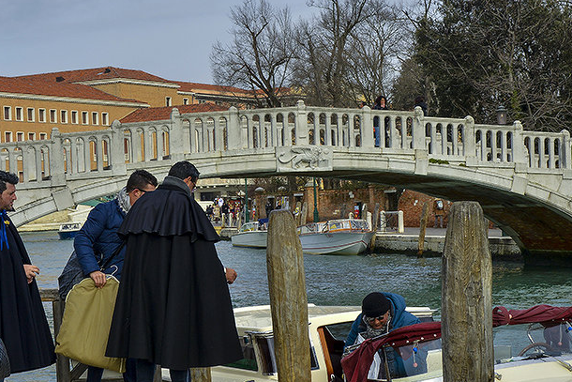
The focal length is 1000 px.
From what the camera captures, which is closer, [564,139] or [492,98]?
[564,139]

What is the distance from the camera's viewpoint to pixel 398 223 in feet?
110

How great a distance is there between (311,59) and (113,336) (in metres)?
34.4

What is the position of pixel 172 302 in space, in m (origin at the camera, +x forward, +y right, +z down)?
(4.84, -0.55, 0.54)

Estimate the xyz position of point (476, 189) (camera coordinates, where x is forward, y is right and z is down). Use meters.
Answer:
(19.31, 3.69, -0.04)

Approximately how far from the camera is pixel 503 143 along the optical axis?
18.6m

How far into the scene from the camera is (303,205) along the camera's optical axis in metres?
40.9

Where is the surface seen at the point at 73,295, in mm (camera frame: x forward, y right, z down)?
(5233, -1096, 539)

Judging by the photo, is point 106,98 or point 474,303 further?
point 106,98

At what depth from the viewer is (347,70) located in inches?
1505

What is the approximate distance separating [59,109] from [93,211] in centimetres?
6952

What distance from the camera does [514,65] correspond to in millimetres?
27661

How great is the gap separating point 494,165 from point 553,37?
10.2m

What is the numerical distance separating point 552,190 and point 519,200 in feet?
2.63

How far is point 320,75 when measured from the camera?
3902 centimetres

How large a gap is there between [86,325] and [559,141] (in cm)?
1624

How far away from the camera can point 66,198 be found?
16382 mm

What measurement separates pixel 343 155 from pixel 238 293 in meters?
3.68

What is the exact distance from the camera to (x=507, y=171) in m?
18.5

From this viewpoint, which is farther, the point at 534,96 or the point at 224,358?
the point at 534,96

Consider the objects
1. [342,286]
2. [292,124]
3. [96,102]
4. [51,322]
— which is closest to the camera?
[51,322]

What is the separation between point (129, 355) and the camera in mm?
4902

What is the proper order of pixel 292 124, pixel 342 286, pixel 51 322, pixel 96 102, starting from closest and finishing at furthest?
pixel 51 322 < pixel 292 124 < pixel 342 286 < pixel 96 102
